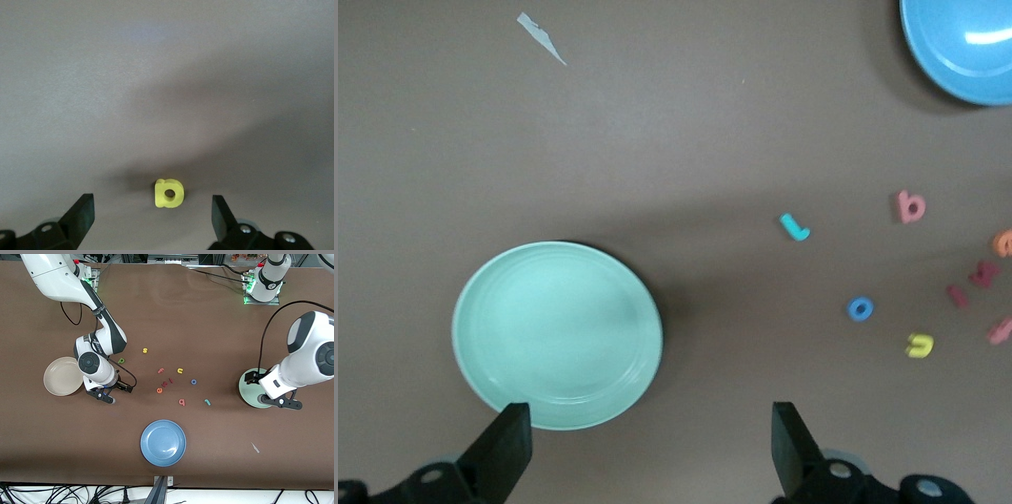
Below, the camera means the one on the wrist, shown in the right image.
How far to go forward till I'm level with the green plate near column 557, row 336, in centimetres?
24.6 centimetres
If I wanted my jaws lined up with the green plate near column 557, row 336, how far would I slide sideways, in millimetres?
left: 112 millimetres
